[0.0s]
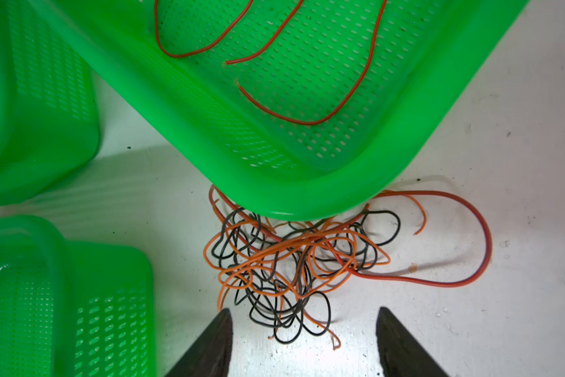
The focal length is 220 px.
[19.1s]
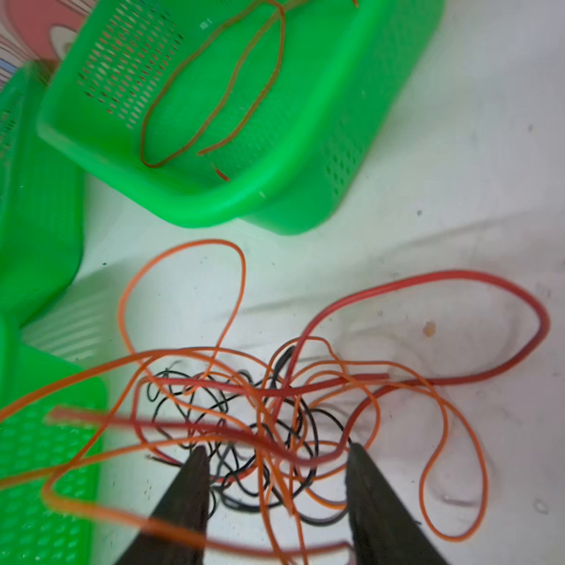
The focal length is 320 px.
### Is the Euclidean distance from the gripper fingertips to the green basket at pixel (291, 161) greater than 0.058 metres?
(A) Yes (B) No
(A)

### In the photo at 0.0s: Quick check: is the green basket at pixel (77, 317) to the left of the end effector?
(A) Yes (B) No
(A)

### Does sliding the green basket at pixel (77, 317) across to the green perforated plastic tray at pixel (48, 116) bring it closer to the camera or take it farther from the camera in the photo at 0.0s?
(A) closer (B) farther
(B)

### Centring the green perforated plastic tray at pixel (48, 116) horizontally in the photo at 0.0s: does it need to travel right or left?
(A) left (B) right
(B)

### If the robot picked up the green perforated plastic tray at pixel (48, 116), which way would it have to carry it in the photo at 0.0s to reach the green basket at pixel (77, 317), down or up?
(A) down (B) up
(A)

